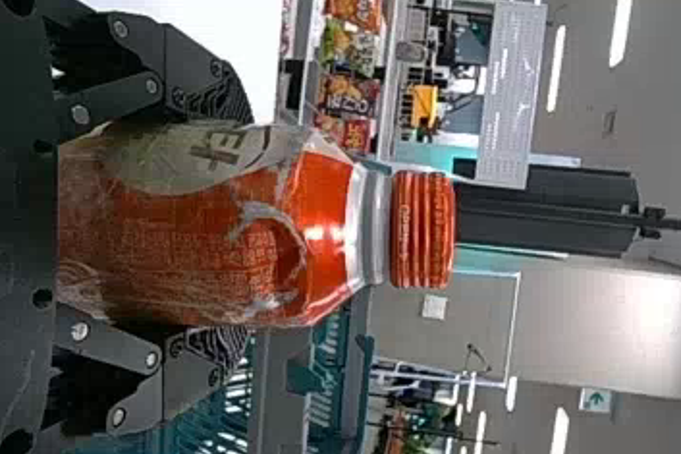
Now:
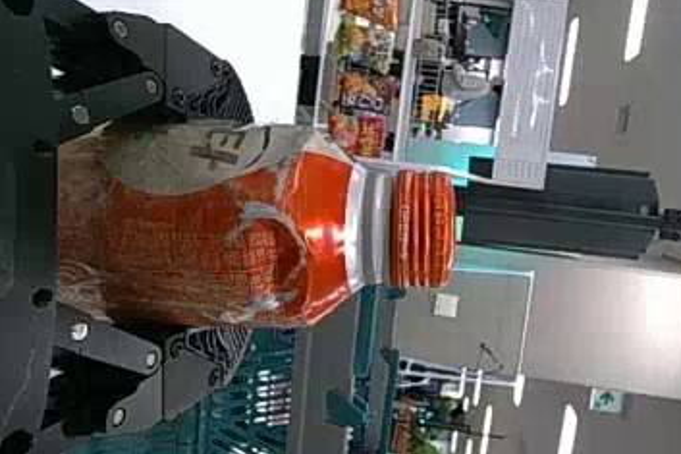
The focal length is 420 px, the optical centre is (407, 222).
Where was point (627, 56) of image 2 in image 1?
[612, 62]
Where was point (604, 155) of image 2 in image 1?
[590, 157]
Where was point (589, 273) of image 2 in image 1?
[575, 273]
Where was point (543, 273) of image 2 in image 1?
[529, 273]
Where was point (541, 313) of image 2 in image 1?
[528, 314]
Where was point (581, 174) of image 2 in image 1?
[562, 174]
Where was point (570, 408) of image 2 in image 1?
[561, 411]
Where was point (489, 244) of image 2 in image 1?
[476, 245]
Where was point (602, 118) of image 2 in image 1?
[589, 123]
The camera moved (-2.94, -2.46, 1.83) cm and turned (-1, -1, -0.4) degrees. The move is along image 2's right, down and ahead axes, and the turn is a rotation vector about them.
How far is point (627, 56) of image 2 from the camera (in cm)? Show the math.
Same point in image 1: (612, 62)
Lens distortion: small
Without the rotation = (612, 62) rotated by (1, 1, 0.4) degrees = (624, 54)
Disparity in x = 624 - 627 = -3 px, too small to triangulate
Estimated depth ≈ 407.9 cm
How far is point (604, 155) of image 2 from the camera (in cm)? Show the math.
Same point in image 1: (590, 157)
Lens distortion: small
Without the rotation = (590, 157) rotated by (1, 1, 0.4) degrees = (600, 150)
Disparity in y = 150 - 155 = -5 px, too small to triangulate
Estimated depth ≈ 432.7 cm
